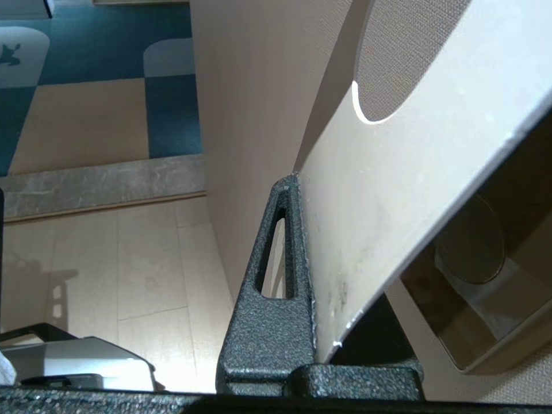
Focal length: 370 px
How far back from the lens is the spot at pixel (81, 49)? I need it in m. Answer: It's about 2.174m away.
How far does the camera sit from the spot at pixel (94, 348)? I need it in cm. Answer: It's about 73.3cm away.
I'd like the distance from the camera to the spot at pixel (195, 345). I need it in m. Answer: That's 1.003m.
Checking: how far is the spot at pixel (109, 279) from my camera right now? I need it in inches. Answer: Roughly 44.6in from the viewpoint.
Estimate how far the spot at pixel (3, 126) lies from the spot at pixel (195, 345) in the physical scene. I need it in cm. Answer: About 139.4cm apart.
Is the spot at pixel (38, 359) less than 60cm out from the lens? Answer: Nope
